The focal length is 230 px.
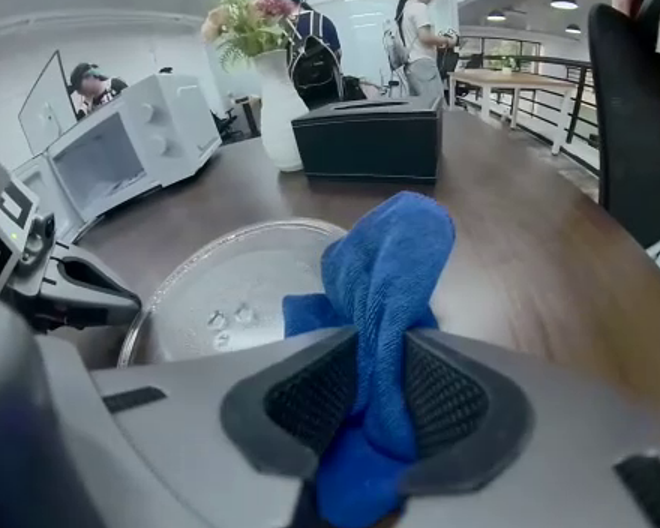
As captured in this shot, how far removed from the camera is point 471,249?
0.580ft

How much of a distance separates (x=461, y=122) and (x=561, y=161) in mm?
2223

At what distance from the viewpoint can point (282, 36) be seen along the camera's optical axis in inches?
9.56

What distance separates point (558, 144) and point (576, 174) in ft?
1.690

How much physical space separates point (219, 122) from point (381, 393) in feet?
16.410

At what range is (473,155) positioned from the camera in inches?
11.43

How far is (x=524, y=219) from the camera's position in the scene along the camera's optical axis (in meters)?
0.178

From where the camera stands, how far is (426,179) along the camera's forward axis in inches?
10.06

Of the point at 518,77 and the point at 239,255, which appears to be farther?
the point at 518,77

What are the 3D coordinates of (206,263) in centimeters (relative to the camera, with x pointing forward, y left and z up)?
(25.5, 14.1, -0.3)

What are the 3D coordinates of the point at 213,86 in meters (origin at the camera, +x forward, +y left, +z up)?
(3.545, 2.514, 3.328)

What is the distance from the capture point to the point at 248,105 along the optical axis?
3.408 meters

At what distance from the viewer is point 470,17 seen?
85.17 inches

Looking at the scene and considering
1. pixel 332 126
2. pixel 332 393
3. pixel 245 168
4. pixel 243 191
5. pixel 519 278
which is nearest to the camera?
pixel 332 393

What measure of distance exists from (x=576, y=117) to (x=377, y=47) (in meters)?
3.822

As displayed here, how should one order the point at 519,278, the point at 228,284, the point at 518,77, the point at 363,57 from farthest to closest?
1. the point at 363,57
2. the point at 518,77
3. the point at 228,284
4. the point at 519,278

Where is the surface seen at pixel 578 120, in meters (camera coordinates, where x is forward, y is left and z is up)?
(1.144, -2.530, 1.381)

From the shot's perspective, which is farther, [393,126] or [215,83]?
[215,83]

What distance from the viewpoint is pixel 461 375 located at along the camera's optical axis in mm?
65

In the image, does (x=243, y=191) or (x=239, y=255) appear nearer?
(x=239, y=255)

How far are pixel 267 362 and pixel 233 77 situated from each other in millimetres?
5209

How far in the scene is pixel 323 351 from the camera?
89 millimetres

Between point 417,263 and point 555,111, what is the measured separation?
3.471m
